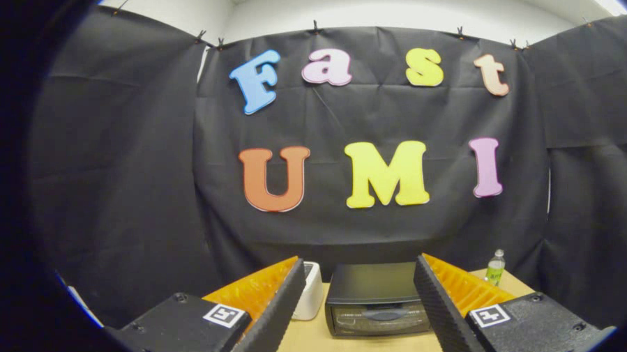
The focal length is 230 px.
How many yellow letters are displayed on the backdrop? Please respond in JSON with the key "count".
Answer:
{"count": 2}
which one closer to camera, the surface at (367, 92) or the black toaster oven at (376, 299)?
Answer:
The black toaster oven at (376, 299).
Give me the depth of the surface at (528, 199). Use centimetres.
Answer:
73.8 centimetres.
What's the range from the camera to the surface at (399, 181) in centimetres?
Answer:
88.5 centimetres.
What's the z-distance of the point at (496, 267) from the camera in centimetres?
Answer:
49.8 centimetres.
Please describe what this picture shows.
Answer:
The picture shows a gripper with two orange and black fingers in front of a table holding a dark, box-shaped appliance, a white container and a small bottle, with colourful letters on a black cloth backdrop behind.
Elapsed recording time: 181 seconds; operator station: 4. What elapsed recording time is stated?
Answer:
181 seconds
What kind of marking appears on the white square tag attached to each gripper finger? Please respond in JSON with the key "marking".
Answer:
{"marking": "black-and-white square fiducial pattern"}
